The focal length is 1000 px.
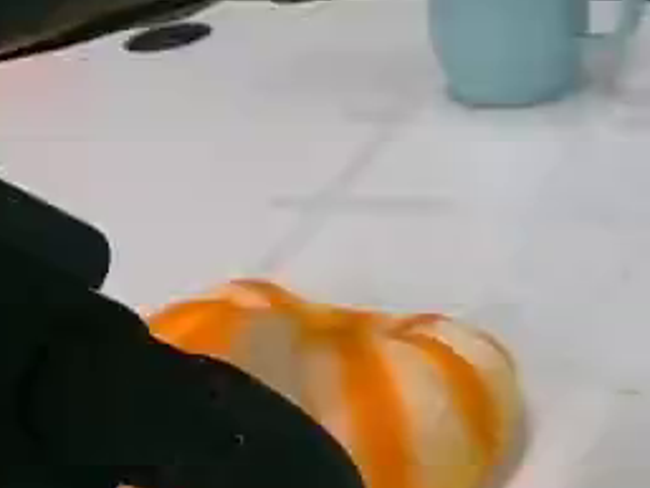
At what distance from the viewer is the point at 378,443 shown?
0.728 ft

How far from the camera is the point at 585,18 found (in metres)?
0.472

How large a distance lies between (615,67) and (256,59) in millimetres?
207

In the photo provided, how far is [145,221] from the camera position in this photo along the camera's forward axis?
16.22 inches

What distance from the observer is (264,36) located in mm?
625

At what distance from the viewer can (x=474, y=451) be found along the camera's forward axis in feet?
0.765

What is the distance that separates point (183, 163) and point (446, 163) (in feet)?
0.405

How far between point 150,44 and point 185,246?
298 mm

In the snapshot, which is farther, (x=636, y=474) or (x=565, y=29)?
(x=565, y=29)

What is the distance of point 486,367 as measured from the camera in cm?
24.3

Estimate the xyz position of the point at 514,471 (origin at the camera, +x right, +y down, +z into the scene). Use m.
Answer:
(0.047, 0.057, 0.252)

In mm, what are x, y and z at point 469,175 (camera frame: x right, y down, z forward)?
(59, -28, 412)

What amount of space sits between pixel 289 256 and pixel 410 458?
154 mm

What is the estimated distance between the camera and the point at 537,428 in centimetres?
26.5

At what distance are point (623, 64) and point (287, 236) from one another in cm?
21.9

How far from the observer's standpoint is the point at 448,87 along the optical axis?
1.656 ft

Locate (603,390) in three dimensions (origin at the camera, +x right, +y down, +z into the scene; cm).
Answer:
(7.6, 4.0, 27.5)

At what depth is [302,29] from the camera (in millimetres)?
632

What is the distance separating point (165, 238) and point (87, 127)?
155 mm
